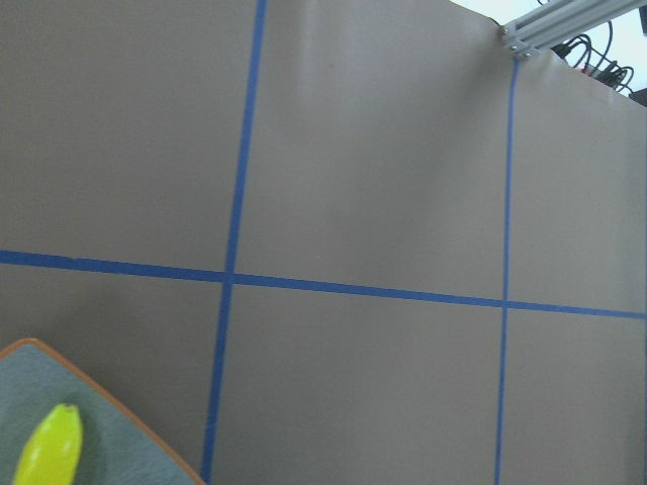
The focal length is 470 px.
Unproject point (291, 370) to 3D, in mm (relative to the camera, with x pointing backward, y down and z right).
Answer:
(-480, 129, -33)

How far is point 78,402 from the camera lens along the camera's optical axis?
0.332 m

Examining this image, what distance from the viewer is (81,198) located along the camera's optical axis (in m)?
0.391

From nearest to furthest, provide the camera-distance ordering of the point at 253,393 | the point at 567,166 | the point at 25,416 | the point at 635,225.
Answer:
the point at 25,416 → the point at 253,393 → the point at 567,166 → the point at 635,225

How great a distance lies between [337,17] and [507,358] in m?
0.494

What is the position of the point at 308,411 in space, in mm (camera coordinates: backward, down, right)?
(-486, 174, -15)

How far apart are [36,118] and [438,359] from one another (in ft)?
1.610

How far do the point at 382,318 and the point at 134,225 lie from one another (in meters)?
0.287

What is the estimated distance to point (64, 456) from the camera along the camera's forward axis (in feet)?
1.019

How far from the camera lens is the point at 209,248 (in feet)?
1.457

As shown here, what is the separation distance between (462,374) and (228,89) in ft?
1.449

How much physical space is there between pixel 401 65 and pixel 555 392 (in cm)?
52.1

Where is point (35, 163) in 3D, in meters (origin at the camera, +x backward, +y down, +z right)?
(-0.376, -0.065, -0.231)

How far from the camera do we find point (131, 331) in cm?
40.5

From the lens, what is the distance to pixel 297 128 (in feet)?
1.644

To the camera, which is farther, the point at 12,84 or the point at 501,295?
the point at 501,295

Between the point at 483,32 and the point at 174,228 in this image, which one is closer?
the point at 174,228

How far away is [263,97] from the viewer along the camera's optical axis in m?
0.483

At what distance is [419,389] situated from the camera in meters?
0.563

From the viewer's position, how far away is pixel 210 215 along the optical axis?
44.7 centimetres

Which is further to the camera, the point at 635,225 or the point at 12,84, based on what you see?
the point at 635,225

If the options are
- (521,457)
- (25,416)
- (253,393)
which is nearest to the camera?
(25,416)

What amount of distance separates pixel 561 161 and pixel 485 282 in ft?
0.867
